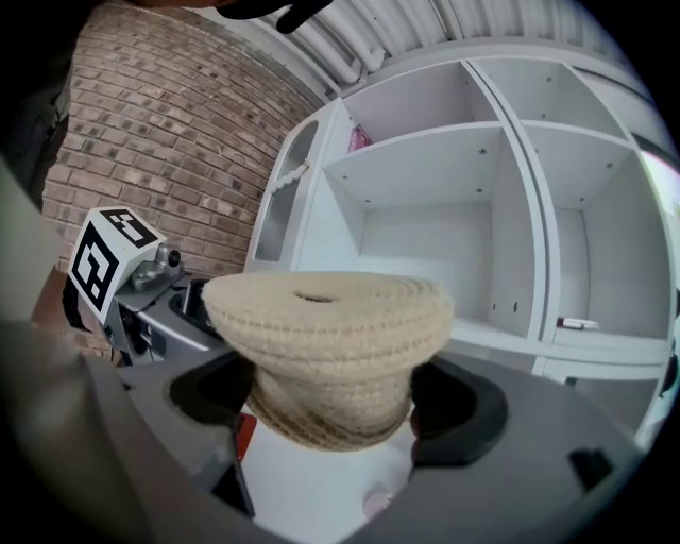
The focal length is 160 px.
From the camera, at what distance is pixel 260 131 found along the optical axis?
1.867ft

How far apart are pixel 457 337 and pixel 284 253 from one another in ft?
1.166

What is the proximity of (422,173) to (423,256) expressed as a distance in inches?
8.36

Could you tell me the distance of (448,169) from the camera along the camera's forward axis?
264mm

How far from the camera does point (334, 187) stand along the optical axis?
0.405 m

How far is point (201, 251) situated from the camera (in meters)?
0.494

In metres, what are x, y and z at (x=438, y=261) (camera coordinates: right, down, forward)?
(0.267, -0.024, 0.382)

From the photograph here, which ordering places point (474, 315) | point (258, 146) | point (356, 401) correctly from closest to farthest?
point (356, 401) → point (474, 315) → point (258, 146)

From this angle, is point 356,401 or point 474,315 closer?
point 356,401

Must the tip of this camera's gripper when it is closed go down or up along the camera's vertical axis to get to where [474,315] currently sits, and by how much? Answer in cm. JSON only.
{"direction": "down", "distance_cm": 5.2}

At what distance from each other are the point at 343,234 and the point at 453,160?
324 millimetres

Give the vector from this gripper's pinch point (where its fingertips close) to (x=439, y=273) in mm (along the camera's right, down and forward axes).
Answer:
(273, -46, 270)

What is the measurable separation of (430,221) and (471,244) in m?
0.127

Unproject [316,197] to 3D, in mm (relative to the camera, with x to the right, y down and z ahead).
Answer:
(-50, -177, 365)

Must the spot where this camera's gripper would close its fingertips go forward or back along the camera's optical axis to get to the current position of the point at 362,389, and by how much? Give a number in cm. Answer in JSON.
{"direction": "back", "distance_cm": 5.7}

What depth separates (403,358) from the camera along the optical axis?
0.159 ft

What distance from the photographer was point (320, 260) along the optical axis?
0.400 metres

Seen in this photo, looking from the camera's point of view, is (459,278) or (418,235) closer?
(459,278)

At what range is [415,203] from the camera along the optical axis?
431 mm

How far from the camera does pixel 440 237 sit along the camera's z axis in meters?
0.386

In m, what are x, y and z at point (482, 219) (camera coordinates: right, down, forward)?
(0.372, -0.131, 0.316)

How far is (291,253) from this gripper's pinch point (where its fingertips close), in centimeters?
27.0

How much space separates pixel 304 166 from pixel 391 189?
242mm

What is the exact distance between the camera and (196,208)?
17.87 inches

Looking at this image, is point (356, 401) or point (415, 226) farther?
point (415, 226)

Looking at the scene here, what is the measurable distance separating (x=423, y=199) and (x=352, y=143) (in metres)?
0.278

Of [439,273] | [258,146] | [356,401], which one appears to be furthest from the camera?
[258,146]
